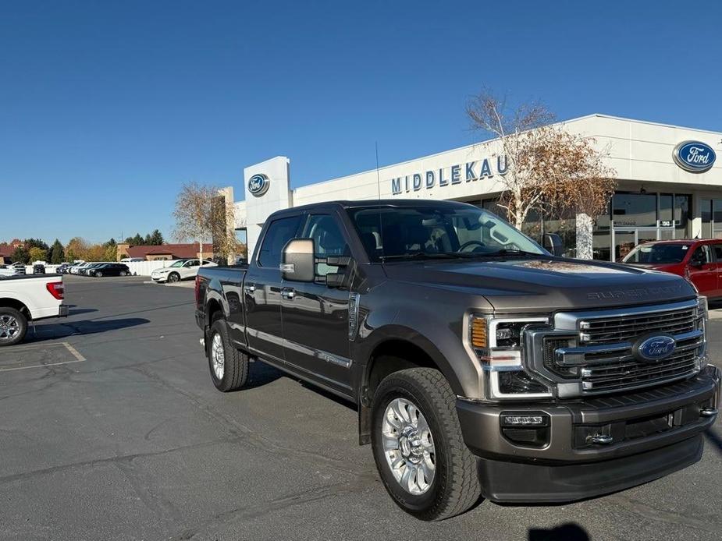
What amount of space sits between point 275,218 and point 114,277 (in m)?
56.7

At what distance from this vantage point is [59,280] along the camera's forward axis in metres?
11.9

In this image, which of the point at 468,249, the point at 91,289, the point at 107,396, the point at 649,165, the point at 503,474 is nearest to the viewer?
the point at 503,474

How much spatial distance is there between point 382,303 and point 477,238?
1.42 m

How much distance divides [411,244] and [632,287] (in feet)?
5.69

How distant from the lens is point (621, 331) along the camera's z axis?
3.11 metres

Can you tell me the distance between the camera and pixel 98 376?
26.7ft

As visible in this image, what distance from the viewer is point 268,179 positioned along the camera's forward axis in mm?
37188

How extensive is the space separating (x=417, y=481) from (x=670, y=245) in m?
12.2

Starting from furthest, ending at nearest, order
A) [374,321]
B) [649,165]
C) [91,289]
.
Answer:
[91,289] > [649,165] > [374,321]

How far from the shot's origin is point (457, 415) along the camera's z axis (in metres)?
3.11

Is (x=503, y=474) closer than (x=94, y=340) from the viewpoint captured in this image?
Yes

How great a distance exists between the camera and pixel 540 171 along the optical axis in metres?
17.6

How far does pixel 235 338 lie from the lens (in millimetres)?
6469

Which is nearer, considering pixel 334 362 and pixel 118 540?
pixel 118 540

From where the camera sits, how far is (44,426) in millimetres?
5750

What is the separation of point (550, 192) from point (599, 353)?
15.5 metres

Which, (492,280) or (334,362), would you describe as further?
(334,362)

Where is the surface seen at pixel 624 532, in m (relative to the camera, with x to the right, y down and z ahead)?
(1.47, 1.46, 3.29)

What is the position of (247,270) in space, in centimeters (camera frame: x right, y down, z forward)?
(-118, 0, 616)

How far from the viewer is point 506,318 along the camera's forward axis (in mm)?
2982

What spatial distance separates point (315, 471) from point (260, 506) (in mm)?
667

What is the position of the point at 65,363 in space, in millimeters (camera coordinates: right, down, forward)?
(-4660, 1469, 9281)
